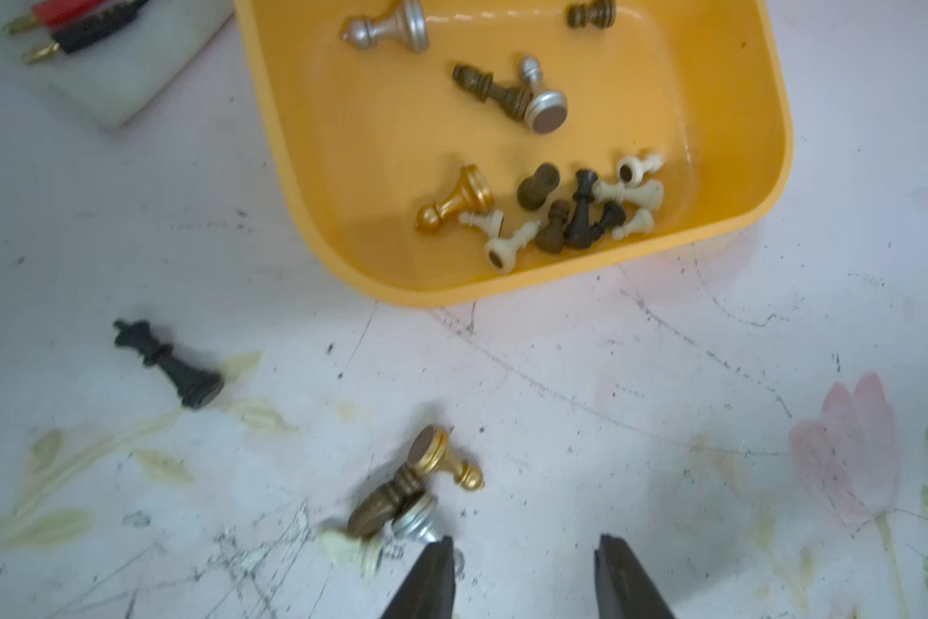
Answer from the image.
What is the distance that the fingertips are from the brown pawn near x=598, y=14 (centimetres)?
approx. 27.7 cm
